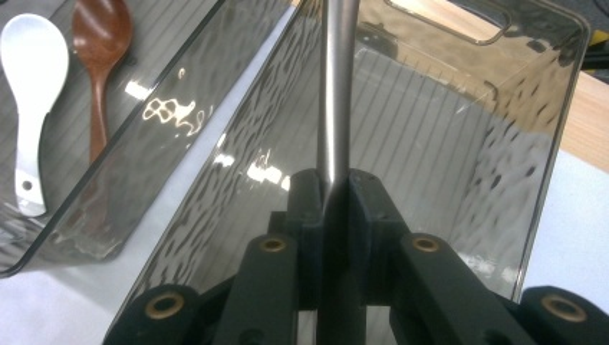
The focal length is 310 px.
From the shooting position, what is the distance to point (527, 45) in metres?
0.205

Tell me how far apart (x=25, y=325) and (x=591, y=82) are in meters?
0.467

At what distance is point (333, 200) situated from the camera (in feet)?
0.313

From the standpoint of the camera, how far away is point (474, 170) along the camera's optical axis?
23.0 cm

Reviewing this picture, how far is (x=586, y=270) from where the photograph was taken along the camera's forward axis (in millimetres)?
222

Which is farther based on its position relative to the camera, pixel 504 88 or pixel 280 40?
pixel 504 88

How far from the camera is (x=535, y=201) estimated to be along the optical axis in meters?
0.154

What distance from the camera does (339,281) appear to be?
3.54 inches

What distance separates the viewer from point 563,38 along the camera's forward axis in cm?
19.0

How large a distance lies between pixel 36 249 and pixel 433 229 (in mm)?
224

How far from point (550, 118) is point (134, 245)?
26.3cm

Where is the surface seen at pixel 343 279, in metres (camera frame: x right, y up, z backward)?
(0.012, -0.031, -0.090)

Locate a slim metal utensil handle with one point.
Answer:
(335, 86)

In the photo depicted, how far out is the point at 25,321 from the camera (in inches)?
7.61

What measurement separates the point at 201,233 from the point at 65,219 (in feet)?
0.216

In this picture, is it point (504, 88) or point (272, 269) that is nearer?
point (272, 269)

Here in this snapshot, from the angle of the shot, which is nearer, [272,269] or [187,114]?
[272,269]

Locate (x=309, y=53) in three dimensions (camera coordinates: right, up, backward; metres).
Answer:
(0.004, 0.091, -0.240)
